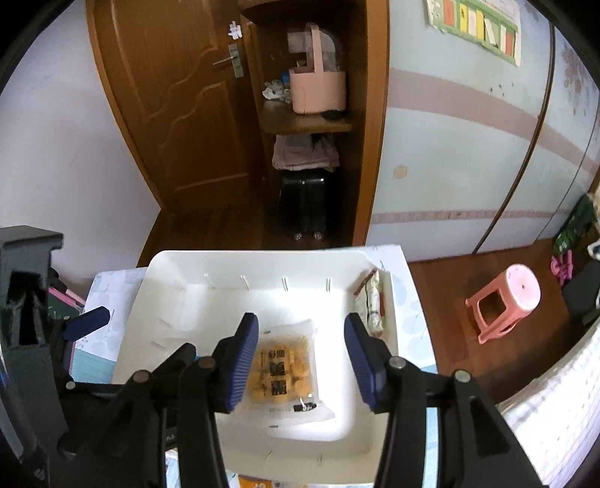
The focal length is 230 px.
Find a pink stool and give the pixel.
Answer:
(506,296)

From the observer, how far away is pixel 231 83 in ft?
2.821

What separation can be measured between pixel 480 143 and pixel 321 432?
91.3cm

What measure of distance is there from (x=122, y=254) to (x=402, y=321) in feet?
4.552

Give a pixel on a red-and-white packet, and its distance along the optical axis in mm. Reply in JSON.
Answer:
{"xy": [371, 300], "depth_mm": 243}

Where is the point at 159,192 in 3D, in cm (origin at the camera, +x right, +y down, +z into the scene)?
(-99.5, -46.3, 135.3)

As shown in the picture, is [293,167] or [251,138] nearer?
[293,167]

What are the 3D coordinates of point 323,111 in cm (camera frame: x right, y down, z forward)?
(7.5, -47.4, 62.9)

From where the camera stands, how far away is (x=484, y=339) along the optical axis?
30.19 inches

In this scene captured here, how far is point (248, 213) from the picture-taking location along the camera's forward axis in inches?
55.38

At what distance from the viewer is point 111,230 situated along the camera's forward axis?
94.0cm

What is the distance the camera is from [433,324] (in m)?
0.904

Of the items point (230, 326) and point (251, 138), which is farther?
point (251, 138)

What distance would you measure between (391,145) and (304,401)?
66.8 cm

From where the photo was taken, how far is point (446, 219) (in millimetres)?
855

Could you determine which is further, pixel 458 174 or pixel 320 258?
pixel 458 174

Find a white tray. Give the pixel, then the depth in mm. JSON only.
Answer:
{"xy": [225, 259], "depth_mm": 282}

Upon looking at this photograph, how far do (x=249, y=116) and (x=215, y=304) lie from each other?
108.9 centimetres

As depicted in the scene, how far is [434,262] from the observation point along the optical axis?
1092 millimetres

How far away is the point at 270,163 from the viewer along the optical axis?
4.067ft
